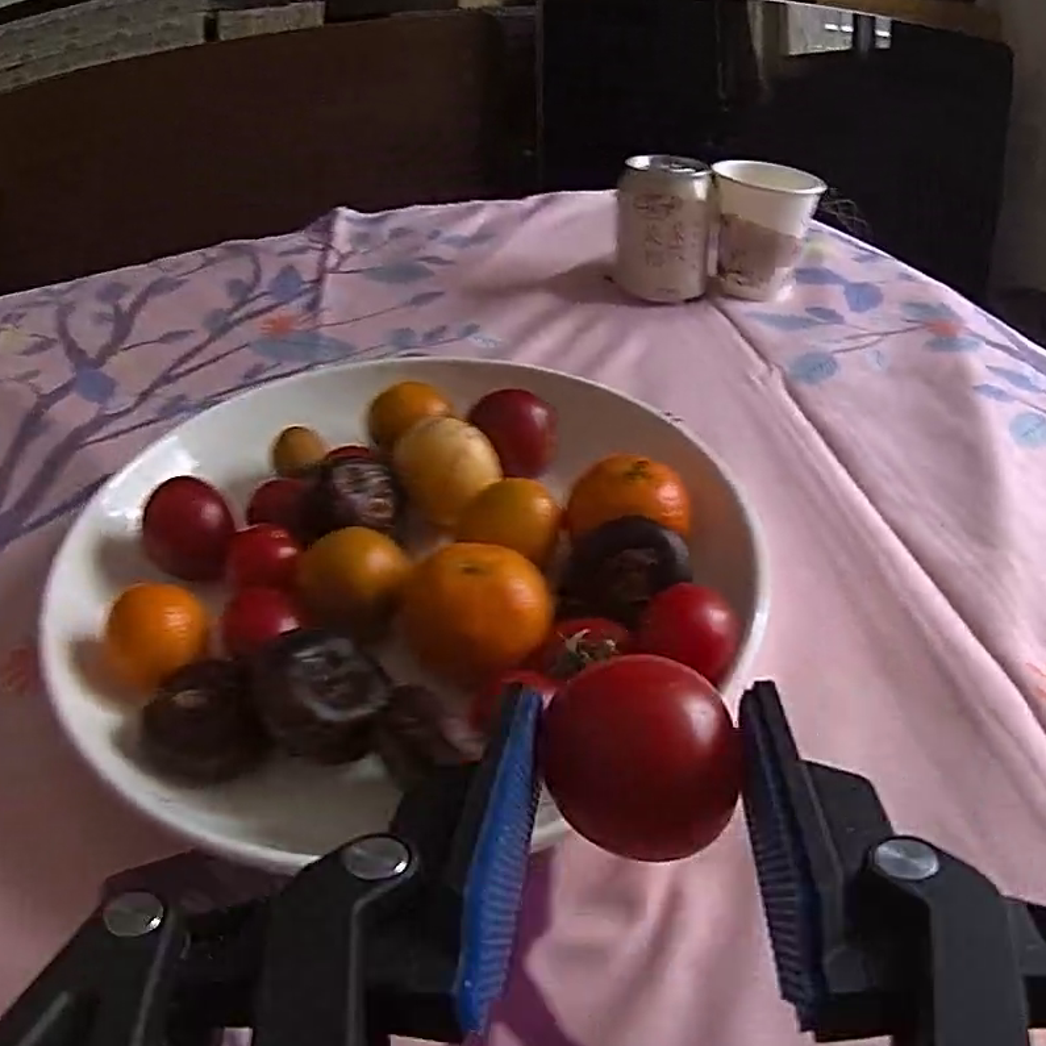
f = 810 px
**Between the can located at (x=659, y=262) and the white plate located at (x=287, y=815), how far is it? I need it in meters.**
0.409 m

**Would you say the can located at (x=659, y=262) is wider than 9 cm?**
no

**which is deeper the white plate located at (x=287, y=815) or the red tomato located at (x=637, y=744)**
the white plate

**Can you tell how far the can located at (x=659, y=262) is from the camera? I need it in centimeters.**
50.9 cm

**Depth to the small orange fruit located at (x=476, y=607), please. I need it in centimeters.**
23.5 cm

